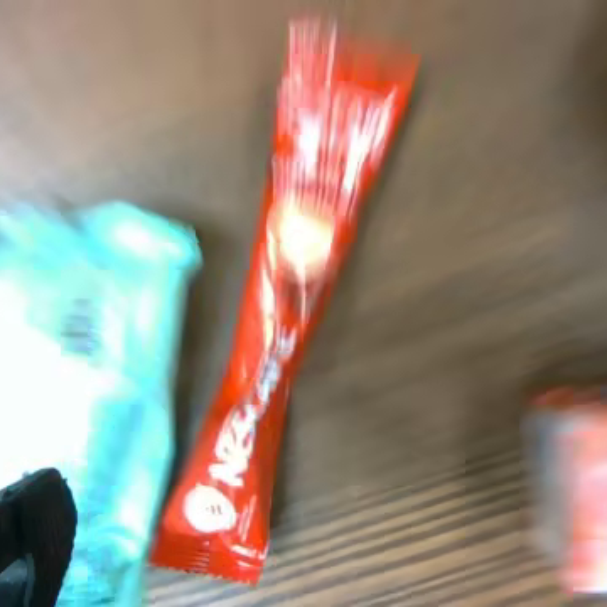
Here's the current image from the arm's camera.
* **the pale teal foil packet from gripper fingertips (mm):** 123
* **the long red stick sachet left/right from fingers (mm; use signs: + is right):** -19
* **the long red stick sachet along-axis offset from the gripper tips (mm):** 72
